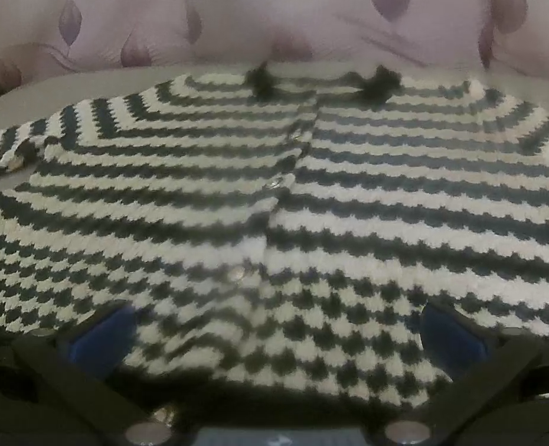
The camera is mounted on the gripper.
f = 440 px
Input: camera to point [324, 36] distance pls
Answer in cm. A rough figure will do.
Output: 56
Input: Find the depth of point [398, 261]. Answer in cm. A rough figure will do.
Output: 23
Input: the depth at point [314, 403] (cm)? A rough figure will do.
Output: 17
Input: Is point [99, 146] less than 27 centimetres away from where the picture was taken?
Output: No
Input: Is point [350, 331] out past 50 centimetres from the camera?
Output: No
